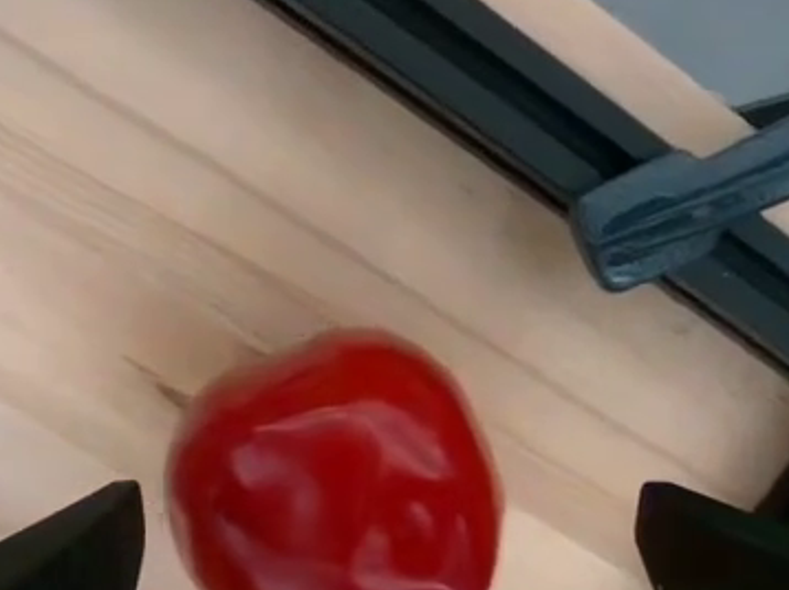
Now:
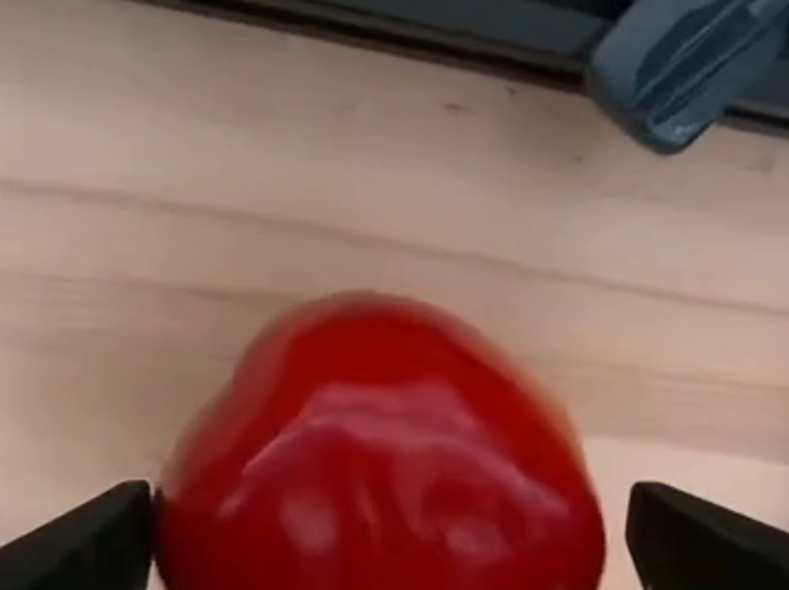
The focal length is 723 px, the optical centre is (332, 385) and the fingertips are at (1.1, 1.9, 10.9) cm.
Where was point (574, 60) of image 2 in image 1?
[567, 195]
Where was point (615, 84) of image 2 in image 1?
[589, 225]
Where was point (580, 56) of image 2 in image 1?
[573, 194]
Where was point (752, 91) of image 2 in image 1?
[682, 271]
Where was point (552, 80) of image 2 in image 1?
[546, 199]
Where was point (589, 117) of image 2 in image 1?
[562, 240]
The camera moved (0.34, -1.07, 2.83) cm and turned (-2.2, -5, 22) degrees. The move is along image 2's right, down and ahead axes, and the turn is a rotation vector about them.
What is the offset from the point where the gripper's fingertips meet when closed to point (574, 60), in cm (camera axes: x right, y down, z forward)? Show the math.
In image 1: (567, 195)
Lens distortion: small
Without the rotation = (567, 195) rotated by (2.2, 5, -22) degrees = (542, 70)
Disparity in x = 542 - 574 = -32 px
Pixels from centre = 542 - 332 = 210 px
Depth = (focal length * move right - pixels from centre * move ahead) / disparity = (723 * 0.34 - 210 * 2.83) / (-32) = (245.82 - 594.3) / (-32) = -348.48 / (-32) = 10.9 cm
Right of the camera = (x - centre x) * depth / focal length = (574 - 332) * 10.9 / 723 = 3.6 cm
Down from the camera = (y - centre y) * depth / focal length = (60 - 385) * 10.9 / 723 = -4.9 cm
From the fingertips = (right, down, depth) - fingertips = (3.6, -4.9, 10.9) - (1.1, 1.9, 10.9) = (2.5, -6.8, 0.0) cm
Between the fingers? no
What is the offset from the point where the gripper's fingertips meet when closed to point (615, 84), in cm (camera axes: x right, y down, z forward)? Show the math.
In image 1: (589, 225)
Lens distortion: small
Without the rotation = (589, 225) rotated by (2.2, 5, -22) degrees = (576, 90)
Disparity in x = 576 - 615 = -39 px
Pixels from centre = 576 - 332 = 244 px
Depth = (focal length * move right - pixels from centre * move ahead) / disparity = (723 * 0.34 - 244 * 2.83) / (-39) = (245.82 - 690.52) / (-39) = -444.7 / (-39) = 11.4 cm
Right of the camera = (x - centre x) * depth / focal length = (615 - 332) * 11.4 / 723 = 4.5 cm
Down from the camera = (y - centre y) * depth / focal length = (84 - 385) * 11.4 / 723 = -4.7 cm
From the fingertips = (right, down, depth) - fingertips = (4.5, -4.7, 11.4) - (1.1, 1.9, 10.9) = (3.4, -6.6, 0.5) cm
Between the fingers? no
